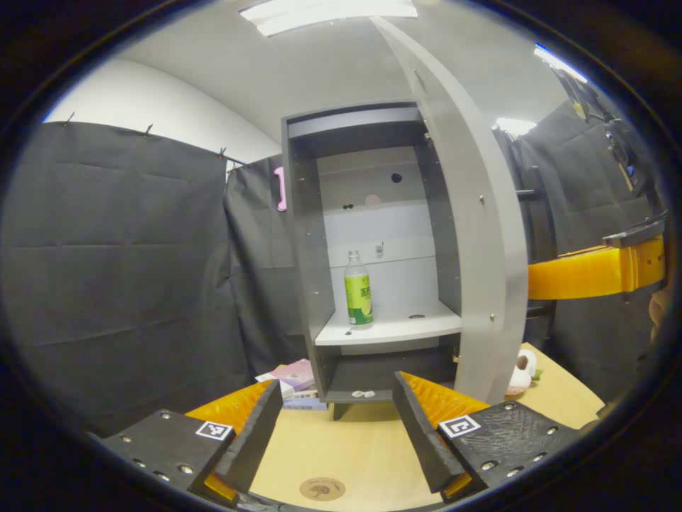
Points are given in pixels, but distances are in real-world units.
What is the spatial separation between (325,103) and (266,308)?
102.00 inches

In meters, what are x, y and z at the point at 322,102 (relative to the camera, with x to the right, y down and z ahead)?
(-0.181, -2.066, 2.098)

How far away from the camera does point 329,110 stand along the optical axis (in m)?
0.511

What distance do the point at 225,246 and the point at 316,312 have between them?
3.115ft

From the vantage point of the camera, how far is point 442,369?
580 millimetres

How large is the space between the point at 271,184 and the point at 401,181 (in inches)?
35.01

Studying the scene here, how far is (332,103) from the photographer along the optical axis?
2.134 meters

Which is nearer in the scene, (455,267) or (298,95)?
(455,267)

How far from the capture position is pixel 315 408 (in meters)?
0.609

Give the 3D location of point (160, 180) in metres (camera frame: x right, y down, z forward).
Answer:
(-0.944, -0.457, 0.851)

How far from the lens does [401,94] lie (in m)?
1.930

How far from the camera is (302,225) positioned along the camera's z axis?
1.876 feet

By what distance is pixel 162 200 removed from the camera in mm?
866

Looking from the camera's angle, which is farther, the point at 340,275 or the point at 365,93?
the point at 365,93

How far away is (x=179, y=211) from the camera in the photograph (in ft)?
3.183

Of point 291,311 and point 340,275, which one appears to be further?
point 291,311

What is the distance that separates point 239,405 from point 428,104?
2.149 ft

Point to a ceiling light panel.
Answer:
(329, 13)
